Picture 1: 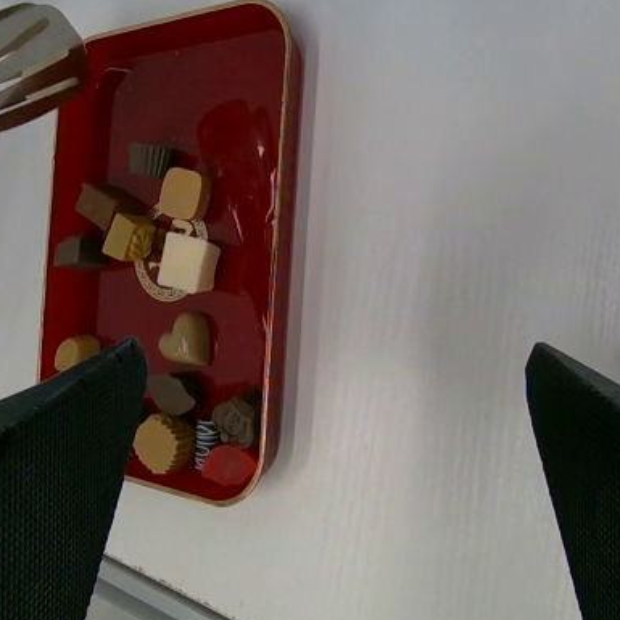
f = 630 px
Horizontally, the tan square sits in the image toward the left.
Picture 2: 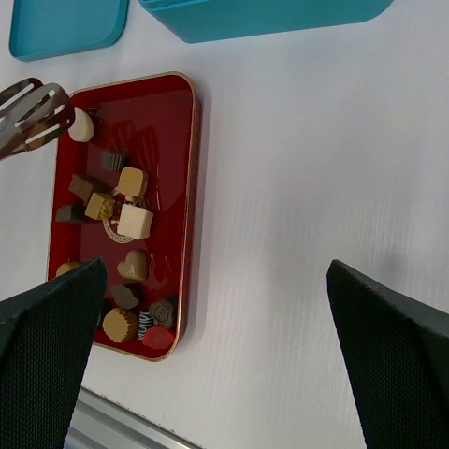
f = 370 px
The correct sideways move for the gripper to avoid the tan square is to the right.
